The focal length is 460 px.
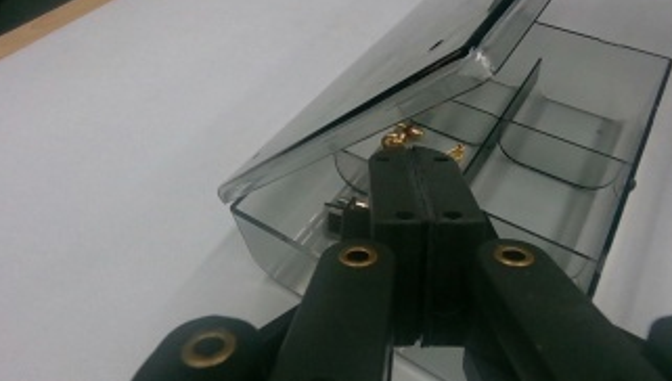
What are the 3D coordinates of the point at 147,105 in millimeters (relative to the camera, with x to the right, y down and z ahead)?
(-114, -52, 287)

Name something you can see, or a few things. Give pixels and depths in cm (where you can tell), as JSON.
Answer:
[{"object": "box", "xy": [562, 99], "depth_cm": 25.6}, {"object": "hinged lid", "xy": [405, 70]}]

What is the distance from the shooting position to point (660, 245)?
0.192 metres

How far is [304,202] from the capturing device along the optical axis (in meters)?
0.223

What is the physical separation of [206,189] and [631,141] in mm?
228

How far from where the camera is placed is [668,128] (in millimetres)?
239

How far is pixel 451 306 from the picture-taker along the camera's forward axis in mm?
82

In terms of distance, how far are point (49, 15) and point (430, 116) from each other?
35.1 cm

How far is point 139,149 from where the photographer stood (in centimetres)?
26.2

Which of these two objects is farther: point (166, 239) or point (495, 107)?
point (495, 107)

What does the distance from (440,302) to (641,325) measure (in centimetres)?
14.0

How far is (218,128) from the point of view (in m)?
0.268

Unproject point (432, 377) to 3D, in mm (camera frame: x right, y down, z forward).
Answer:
(36, 70, 166)

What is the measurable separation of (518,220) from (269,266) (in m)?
0.115

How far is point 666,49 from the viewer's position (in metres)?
0.288

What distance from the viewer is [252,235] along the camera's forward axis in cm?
17.3

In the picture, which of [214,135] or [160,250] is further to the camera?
[214,135]

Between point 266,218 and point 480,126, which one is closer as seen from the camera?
point 266,218
